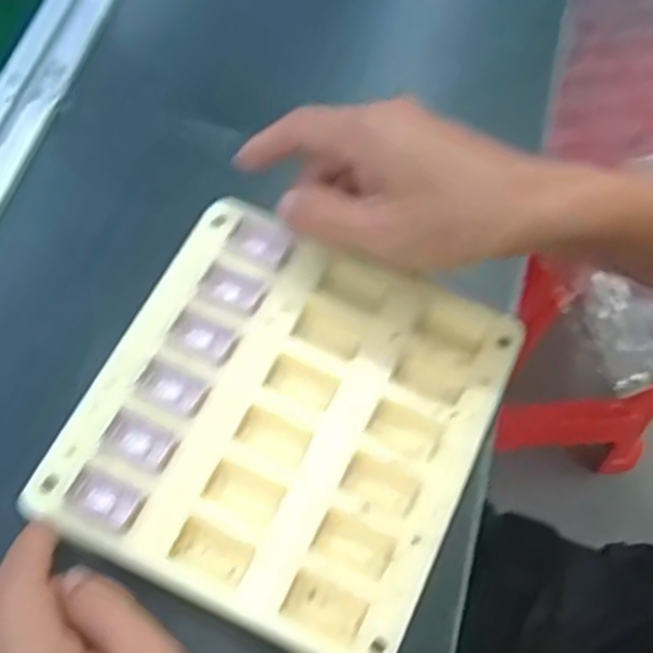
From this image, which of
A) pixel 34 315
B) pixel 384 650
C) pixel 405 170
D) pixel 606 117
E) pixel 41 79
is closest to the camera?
pixel 384 650

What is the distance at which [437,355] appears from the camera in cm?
40.1

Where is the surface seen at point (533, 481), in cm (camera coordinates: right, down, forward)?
(31.6, 24.8, 122.2)

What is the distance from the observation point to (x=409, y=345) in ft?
1.32

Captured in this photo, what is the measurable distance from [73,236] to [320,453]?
0.653 ft

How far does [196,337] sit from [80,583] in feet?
0.45

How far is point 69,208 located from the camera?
45.3cm

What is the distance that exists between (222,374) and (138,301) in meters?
0.09

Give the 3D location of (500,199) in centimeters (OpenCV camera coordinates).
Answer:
(7.5, -5.3, 36.5)

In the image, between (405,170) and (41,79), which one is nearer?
(405,170)

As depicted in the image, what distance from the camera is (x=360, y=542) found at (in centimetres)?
35.3

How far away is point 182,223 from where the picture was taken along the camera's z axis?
45.1 cm

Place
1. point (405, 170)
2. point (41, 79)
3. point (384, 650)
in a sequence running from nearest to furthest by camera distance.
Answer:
point (384, 650)
point (405, 170)
point (41, 79)

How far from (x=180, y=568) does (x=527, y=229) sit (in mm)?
215

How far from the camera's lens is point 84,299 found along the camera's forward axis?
432 millimetres

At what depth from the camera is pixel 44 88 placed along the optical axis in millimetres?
496

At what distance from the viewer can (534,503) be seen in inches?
47.50

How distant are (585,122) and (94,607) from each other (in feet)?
2.45

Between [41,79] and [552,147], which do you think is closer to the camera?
[41,79]

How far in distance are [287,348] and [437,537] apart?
0.385 feet

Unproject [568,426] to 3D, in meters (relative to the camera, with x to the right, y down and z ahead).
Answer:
(0.320, 0.142, 1.074)

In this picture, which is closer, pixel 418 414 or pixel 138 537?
pixel 138 537

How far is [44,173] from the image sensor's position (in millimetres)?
457
